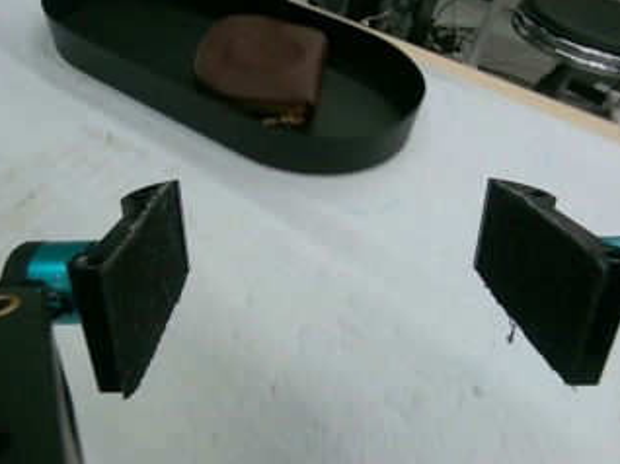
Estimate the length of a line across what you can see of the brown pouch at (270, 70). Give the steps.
Actual size: about 8.4 cm
Edge pixels: (195, 53), (321, 83)
Apparent size = sqrt((321 - 195)^2 + (83 - 53)^2) = 130 px
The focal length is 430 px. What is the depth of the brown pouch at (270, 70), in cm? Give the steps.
Distance from the camera = focal length * actual size / apparent size = 430 * 8.4 / 130 = 27.8 cm
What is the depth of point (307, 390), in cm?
16.9
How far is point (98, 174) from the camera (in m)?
0.234
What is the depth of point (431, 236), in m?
0.234
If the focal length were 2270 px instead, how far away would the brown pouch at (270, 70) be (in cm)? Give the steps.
Distance from the camera = focal length * actual size / apparent size = 2270 * 8.4 / 130 = 146.7 cm
